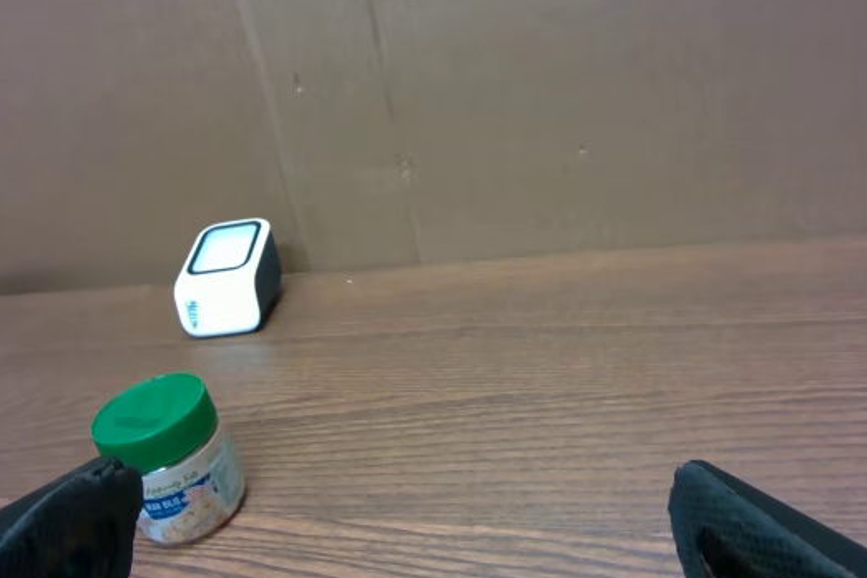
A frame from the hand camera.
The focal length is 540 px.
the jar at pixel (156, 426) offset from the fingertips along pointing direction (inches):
6.6
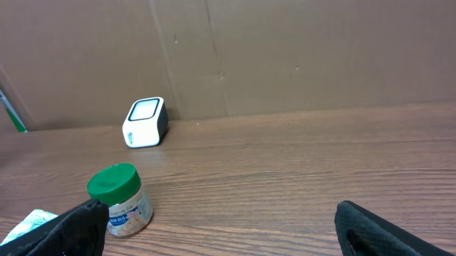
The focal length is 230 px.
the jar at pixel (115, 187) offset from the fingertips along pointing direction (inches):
6.5
